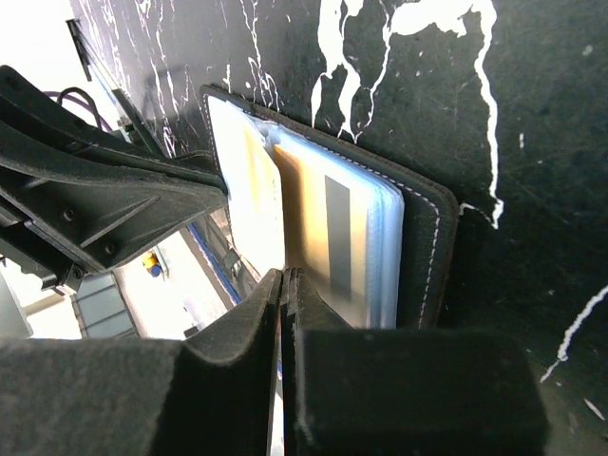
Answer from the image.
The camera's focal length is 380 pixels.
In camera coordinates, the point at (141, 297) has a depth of 241 cm.
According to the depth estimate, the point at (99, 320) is 234 cm from the camera.
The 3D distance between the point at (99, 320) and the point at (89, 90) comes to 209 cm.
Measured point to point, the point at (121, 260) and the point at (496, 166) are 20 cm apart.
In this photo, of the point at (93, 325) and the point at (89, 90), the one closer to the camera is the point at (89, 90).
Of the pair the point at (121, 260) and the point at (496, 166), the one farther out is the point at (121, 260).
